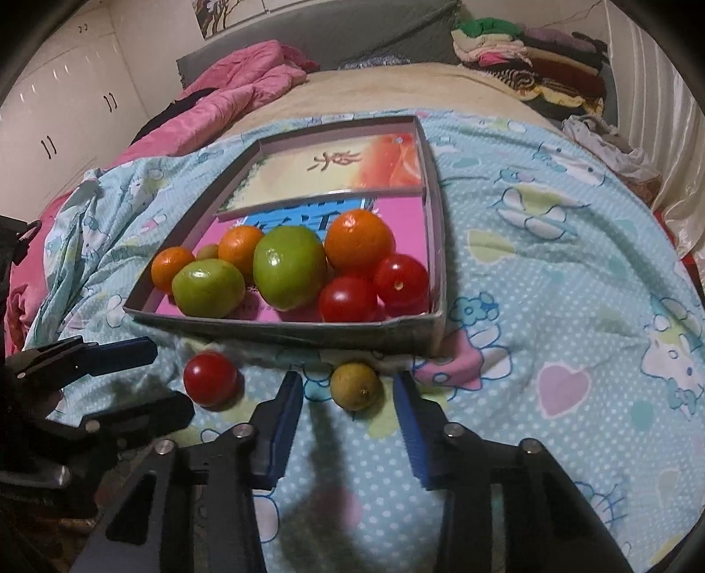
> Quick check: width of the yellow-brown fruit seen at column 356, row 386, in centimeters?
roughly 2.5 centimeters
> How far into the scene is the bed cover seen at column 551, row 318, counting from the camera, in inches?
roughly 4.9 inches
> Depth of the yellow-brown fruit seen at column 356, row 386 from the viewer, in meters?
roughly 0.117 meters
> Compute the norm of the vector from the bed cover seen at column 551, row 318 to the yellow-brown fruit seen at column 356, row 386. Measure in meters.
roughly 0.116 meters
